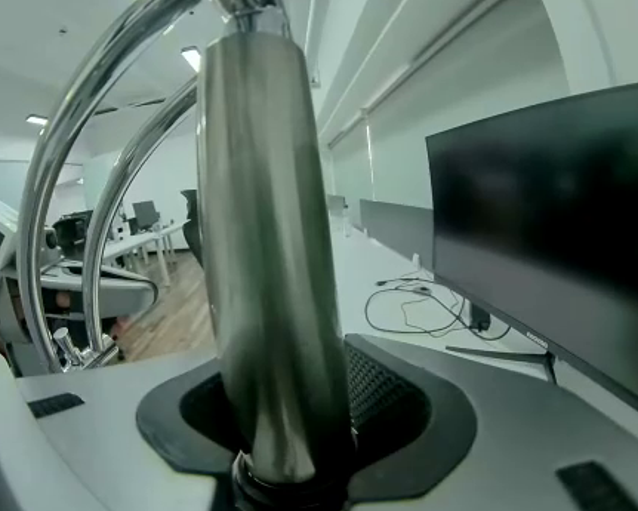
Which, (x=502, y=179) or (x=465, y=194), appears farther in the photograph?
(x=465, y=194)

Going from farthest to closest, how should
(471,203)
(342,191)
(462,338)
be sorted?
(342,191) > (462,338) > (471,203)

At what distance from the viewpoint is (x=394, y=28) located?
2.332ft

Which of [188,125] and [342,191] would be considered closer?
[342,191]

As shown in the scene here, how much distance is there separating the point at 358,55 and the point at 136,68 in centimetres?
386.3

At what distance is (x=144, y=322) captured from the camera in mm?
1946

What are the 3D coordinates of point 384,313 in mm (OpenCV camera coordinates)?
(188, 170, 641)

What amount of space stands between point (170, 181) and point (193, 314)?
11.604 feet

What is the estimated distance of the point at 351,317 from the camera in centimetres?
64.5

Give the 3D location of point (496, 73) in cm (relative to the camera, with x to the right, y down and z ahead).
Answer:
(65.6, -62.0, 51.9)

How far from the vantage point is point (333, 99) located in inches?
76.75

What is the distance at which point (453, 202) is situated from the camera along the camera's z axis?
43.2cm

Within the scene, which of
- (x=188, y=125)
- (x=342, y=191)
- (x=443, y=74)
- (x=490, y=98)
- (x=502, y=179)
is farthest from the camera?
(x=188, y=125)

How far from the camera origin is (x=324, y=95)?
190.1 cm

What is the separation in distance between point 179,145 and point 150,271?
2.768m

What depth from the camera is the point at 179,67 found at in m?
2.532

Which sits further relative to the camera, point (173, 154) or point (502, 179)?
point (173, 154)

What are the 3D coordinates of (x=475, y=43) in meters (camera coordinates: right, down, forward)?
(0.637, -0.793, 0.535)

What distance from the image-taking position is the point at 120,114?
3.405 metres

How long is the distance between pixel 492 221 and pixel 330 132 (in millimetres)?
3186

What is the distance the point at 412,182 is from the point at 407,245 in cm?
57.9

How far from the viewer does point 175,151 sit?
399.2cm

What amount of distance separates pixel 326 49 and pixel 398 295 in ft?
6.362
